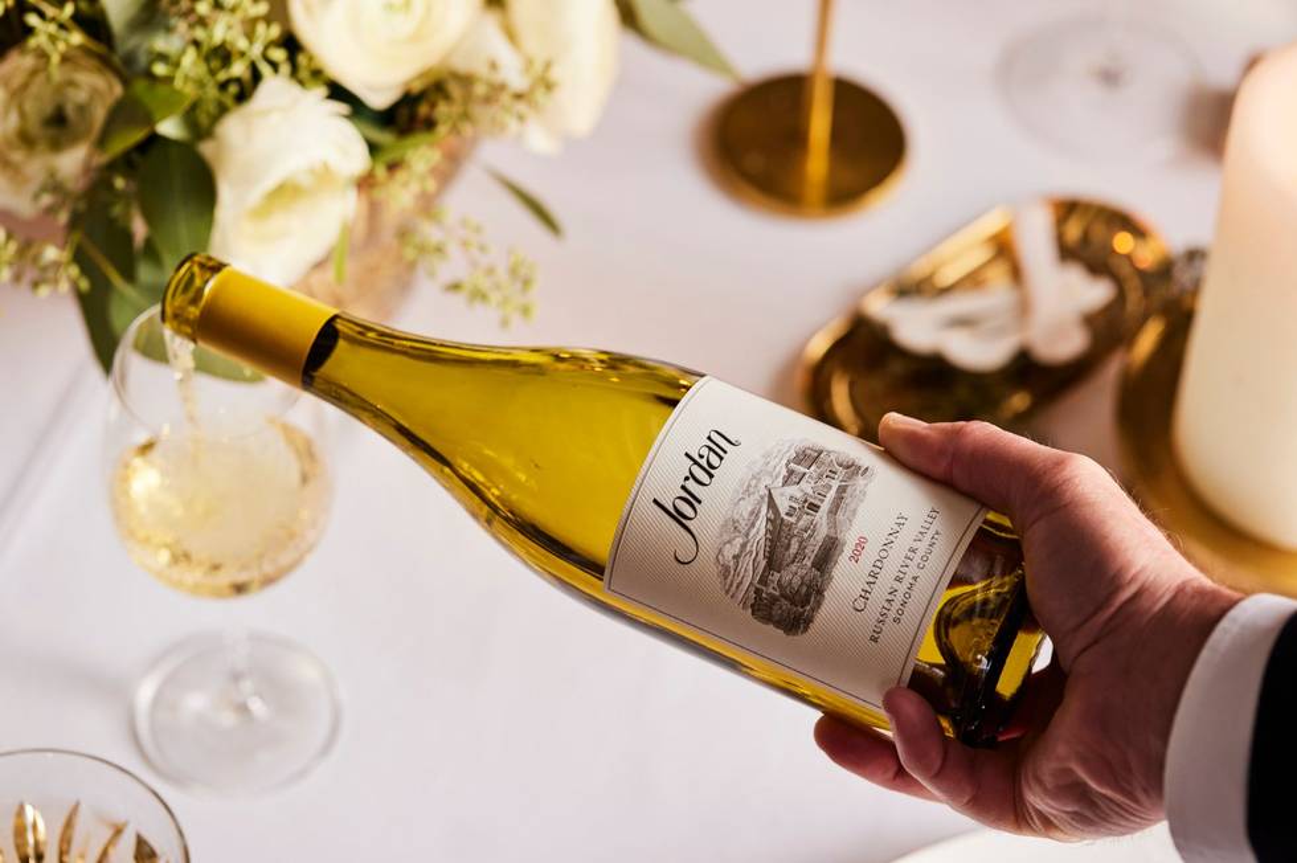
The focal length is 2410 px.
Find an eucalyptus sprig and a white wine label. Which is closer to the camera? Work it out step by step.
Eucalyptus sprig: pixel (474, 262), depth ≈ 94.5 cm
White wine label: pixel (789, 542), depth ≈ 73.3 cm
Depths: 73.3 < 94.5
Closer to the camera: white wine label
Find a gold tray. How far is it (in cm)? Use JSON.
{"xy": [972, 265], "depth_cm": 102.2}
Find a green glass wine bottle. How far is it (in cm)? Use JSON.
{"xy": [672, 500], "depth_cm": 74.2}
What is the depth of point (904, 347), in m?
0.981
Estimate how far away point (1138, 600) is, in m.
0.733
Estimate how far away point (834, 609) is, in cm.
73.2
